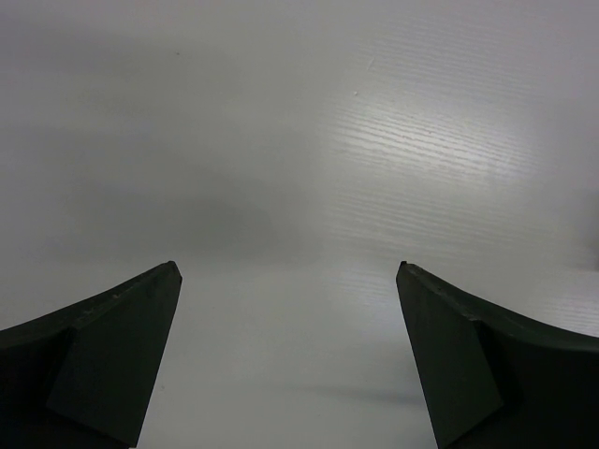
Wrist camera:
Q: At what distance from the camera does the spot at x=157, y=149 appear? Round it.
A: 10in.
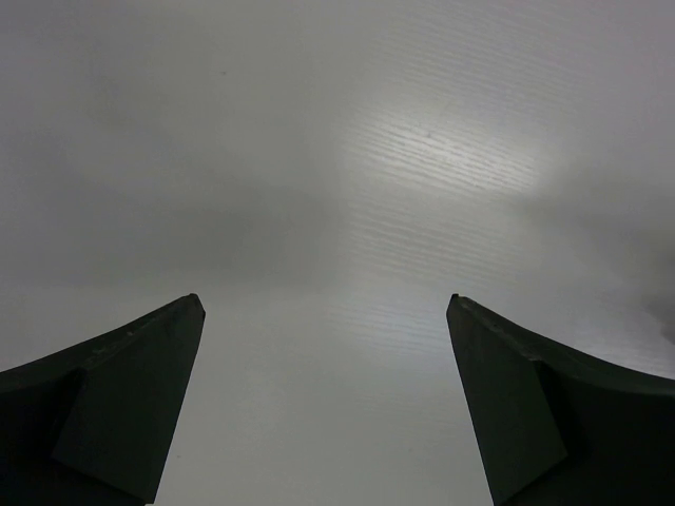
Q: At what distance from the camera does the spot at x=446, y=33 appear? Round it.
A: 9in.
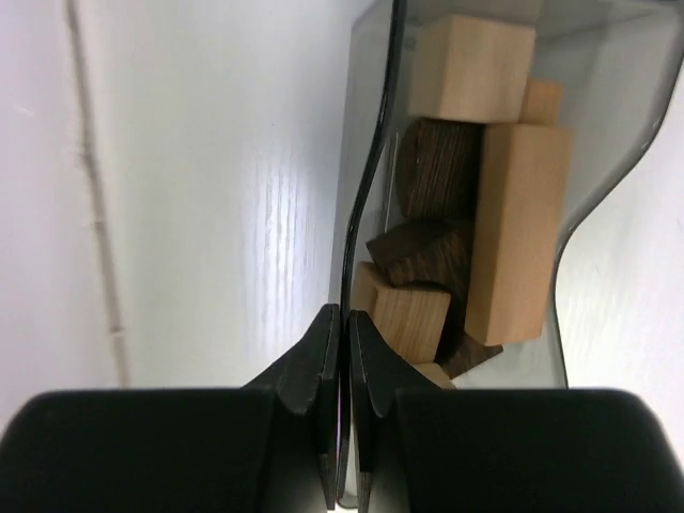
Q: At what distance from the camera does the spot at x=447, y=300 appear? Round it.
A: 6in.
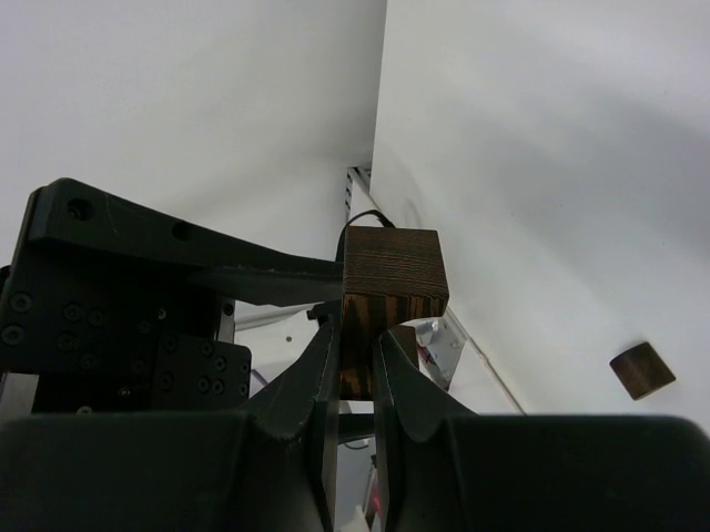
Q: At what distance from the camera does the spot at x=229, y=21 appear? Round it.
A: 24in.
